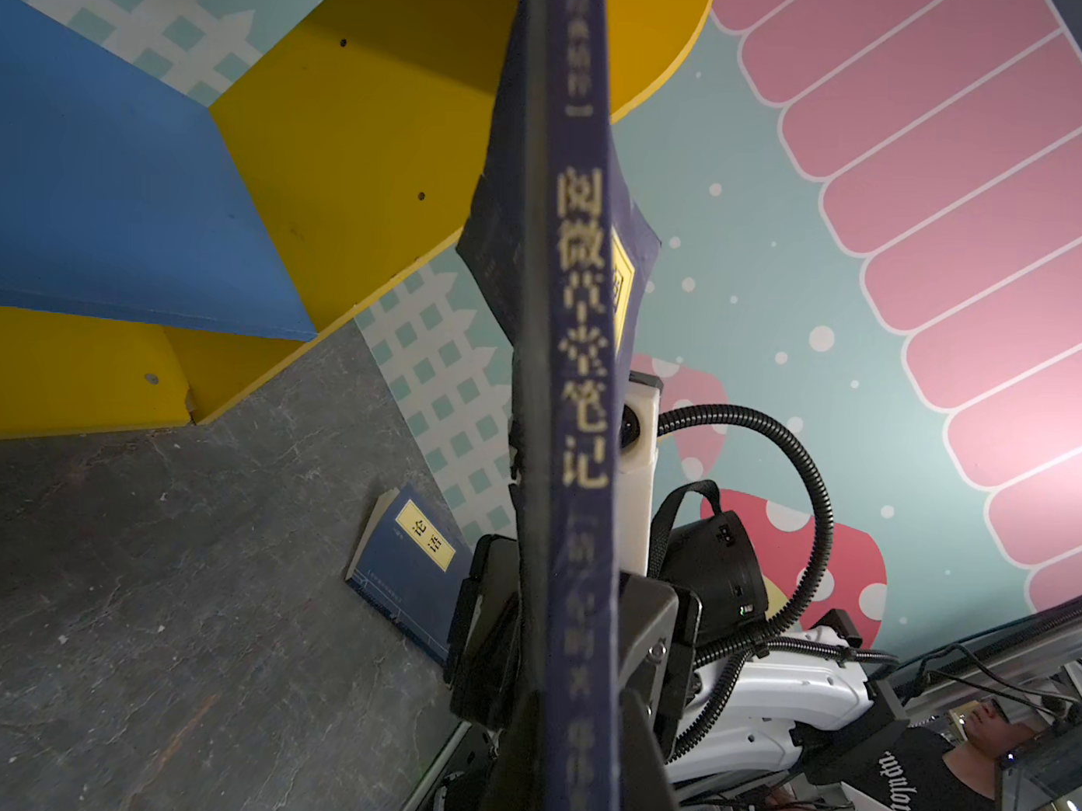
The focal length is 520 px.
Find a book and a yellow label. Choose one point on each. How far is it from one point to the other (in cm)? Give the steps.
Book: pixel (410, 563), depth ≈ 58.5 cm
Yellow label: pixel (410, 517), depth ≈ 60.7 cm
Offset in the image plane ≈ 4.5 cm
Depth offset = 60.7 − 58.5 = 2.2 cm
Total distance = √(offset in the image plane² + depth offset²) = √(4.5² + 2.2²) = 5.0 cm
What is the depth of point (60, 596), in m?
0.310
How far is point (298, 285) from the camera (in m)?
0.418
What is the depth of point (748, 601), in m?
0.276
